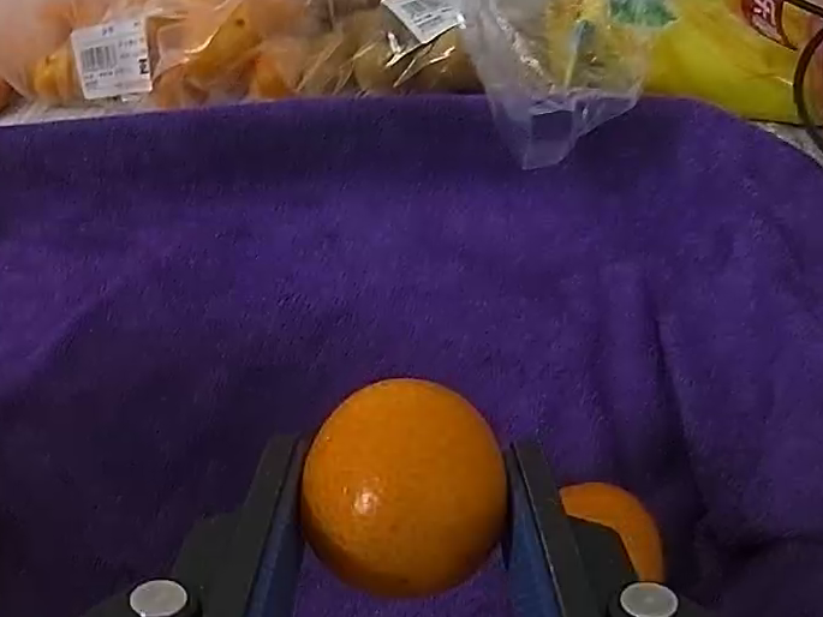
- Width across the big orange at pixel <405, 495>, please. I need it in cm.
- 3.0 centimetres
